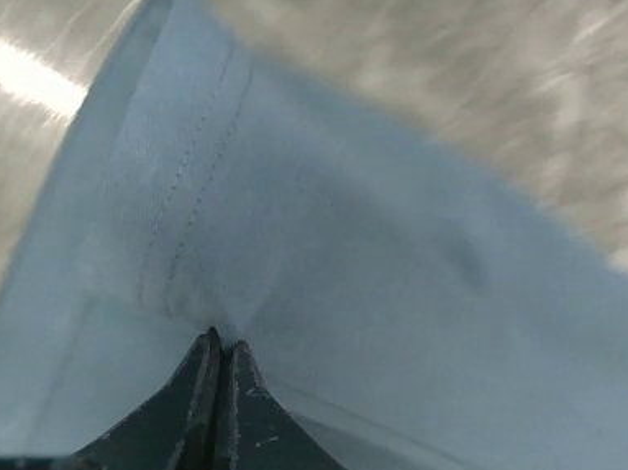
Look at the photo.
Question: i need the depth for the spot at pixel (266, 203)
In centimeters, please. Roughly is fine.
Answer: 16

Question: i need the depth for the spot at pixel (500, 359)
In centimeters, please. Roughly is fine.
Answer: 18

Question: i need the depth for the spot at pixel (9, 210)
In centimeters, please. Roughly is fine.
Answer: 18

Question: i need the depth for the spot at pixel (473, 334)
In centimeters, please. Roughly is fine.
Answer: 18

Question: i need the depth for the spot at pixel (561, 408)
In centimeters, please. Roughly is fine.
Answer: 19

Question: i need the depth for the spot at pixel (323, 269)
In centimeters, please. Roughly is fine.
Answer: 17

